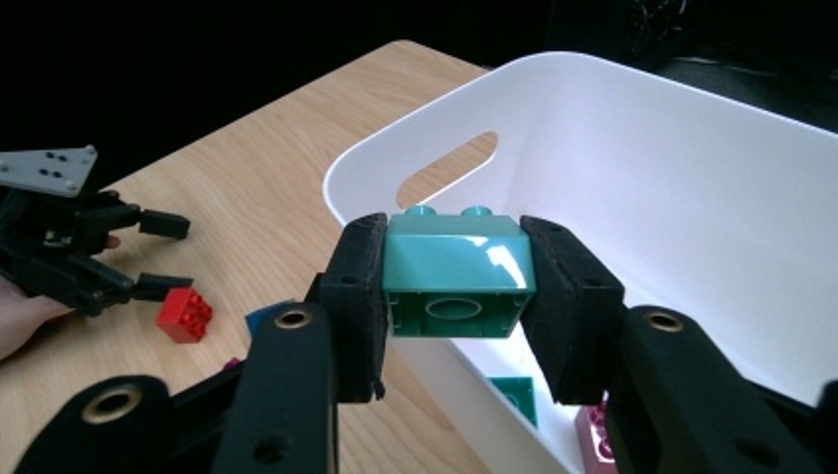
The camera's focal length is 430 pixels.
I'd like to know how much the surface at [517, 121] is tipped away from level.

~90 degrees

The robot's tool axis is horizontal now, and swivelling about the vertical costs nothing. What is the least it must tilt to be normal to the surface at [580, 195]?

~5 degrees

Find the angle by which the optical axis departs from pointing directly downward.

~43 degrees

